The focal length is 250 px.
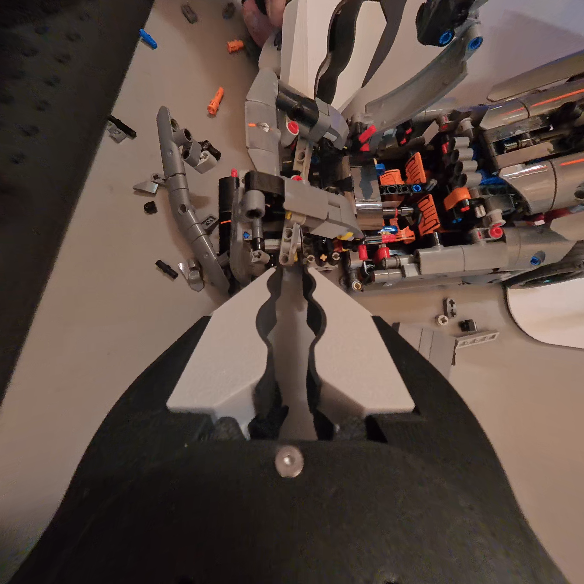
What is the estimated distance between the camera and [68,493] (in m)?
0.049

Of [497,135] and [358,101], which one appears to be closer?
[497,135]

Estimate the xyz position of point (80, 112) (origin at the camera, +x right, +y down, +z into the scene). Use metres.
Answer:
(-0.153, -0.130, 0.177)

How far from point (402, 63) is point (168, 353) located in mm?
317

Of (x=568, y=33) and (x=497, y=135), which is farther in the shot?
(x=568, y=33)

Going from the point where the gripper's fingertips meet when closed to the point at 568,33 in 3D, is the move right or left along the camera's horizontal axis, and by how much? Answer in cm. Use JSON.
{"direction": "right", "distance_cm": 29.3}

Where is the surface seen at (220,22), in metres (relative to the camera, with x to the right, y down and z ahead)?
(-0.065, -0.248, 0.225)

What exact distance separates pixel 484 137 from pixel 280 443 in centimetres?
18.0

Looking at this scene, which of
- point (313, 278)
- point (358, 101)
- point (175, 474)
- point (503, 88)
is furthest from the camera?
point (358, 101)

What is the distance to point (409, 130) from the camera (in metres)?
0.162

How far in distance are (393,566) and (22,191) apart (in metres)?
0.245

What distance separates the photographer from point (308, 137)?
13.8 centimetres

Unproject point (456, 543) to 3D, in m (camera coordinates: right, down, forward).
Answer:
(0.027, 0.041, 0.040)

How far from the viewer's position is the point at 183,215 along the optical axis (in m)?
0.152

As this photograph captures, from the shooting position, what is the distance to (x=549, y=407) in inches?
6.77

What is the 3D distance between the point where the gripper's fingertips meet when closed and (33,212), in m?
0.170

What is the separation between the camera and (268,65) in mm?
161

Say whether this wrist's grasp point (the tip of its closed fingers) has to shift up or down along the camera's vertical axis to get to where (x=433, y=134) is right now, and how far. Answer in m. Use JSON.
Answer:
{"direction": "up", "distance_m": 0.090}

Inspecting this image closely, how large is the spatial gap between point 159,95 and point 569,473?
1.349ft

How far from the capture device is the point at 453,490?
0.046 meters

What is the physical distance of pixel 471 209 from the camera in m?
0.141

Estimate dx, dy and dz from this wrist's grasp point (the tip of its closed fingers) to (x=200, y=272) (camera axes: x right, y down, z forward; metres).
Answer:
(-0.065, 0.001, 0.019)

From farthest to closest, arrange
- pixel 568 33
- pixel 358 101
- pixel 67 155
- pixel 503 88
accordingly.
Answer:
pixel 568 33 → pixel 358 101 → pixel 67 155 → pixel 503 88

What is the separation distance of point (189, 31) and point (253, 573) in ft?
1.125

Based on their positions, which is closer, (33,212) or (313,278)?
(313,278)

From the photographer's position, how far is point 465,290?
7.36 inches

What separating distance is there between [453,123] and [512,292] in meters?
0.130
